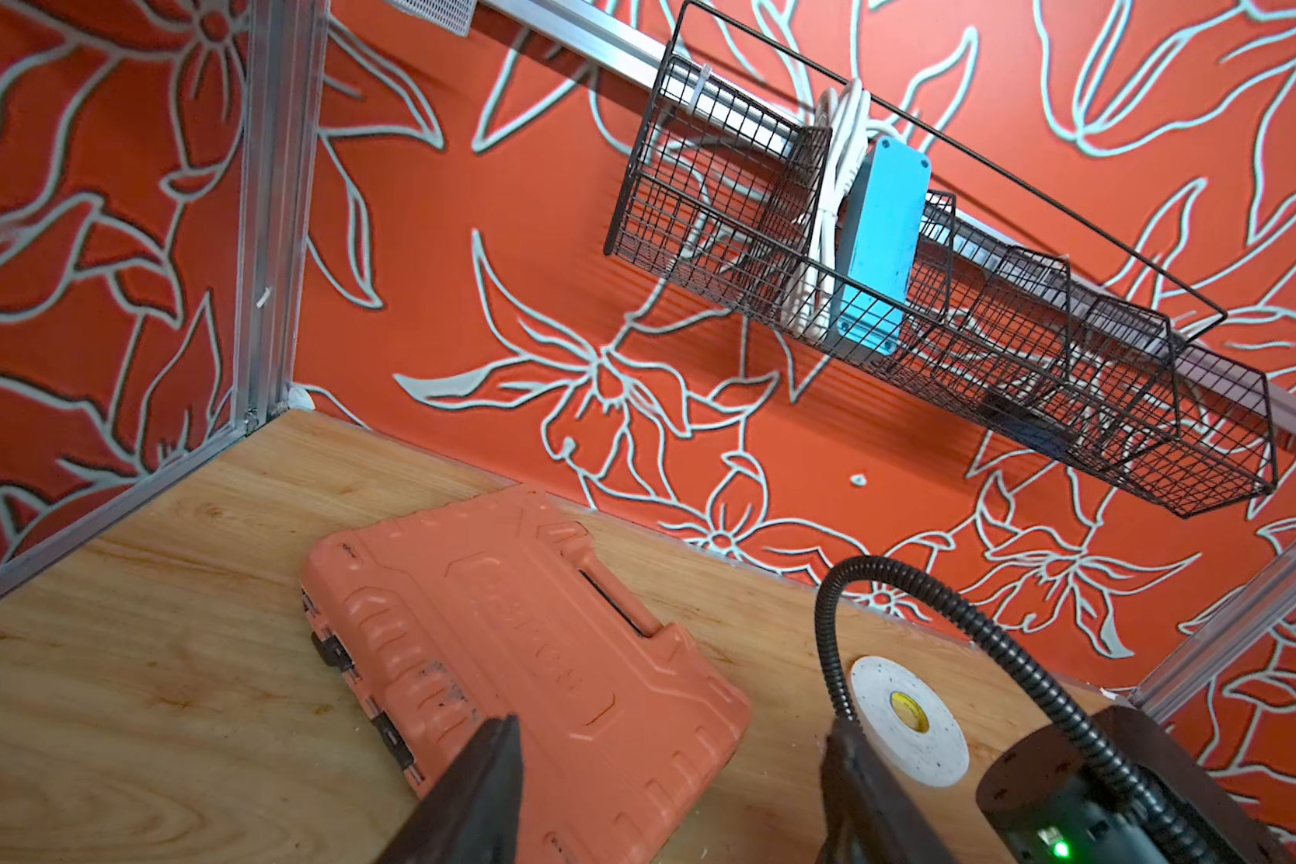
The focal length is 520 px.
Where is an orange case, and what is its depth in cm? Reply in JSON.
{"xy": [469, 600], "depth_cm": 34.5}
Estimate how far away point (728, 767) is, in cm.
39.0
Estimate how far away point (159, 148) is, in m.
0.35
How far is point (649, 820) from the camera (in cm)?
27.8
